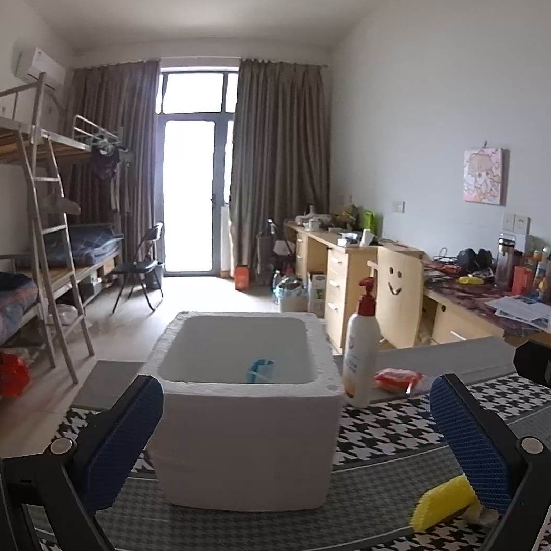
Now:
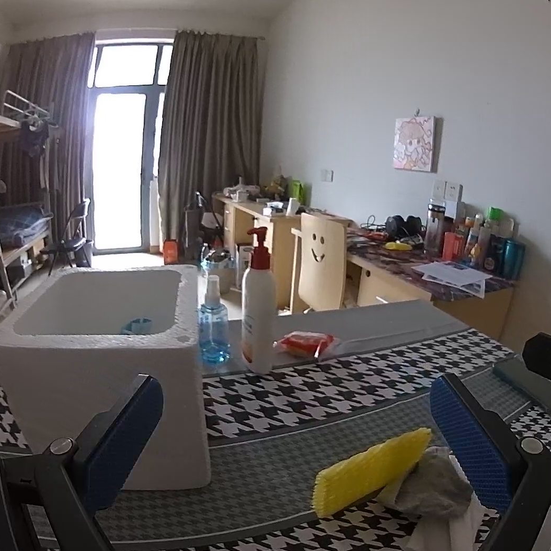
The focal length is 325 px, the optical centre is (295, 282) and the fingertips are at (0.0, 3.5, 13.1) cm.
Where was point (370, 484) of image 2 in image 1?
[459, 503]
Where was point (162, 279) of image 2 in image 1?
[286, 326]
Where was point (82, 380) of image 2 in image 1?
[236, 422]
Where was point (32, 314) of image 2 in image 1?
[170, 358]
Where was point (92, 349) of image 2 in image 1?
[252, 397]
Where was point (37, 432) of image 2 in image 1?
[177, 464]
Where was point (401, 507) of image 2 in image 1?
[484, 522]
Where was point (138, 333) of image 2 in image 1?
[274, 378]
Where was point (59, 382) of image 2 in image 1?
[212, 424]
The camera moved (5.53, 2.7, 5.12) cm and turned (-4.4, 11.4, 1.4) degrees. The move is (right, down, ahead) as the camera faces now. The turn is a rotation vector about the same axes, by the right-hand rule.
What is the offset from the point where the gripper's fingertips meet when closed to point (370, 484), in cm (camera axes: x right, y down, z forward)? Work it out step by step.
Same point in image 1: (459, 503)
Lens distortion: too large to triangulate
Depth ~ 24.2 cm
Right of the camera ~ 6.7 cm
Down from the camera ~ 17.9 cm
Offset = (right, down, depth) - fingertips = (6.7, 17.9, 24.2) - (0.0, 3.5, 13.1) = (6.7, 14.4, 11.1) cm
Between the fingers? no
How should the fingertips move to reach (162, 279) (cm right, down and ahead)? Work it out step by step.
Same point in image 1: (286, 326)
Lens distortion: too large to triangulate
Depth ~ 33.1 cm
Right of the camera ~ -14.4 cm
Down from the camera ~ -0.4 cm
Offset = (right, down, depth) - fingertips = (-14.4, -0.4, 33.1) - (0.0, 3.5, 13.1) = (-14.4, -3.9, 20.0) cm
Between the fingers? no
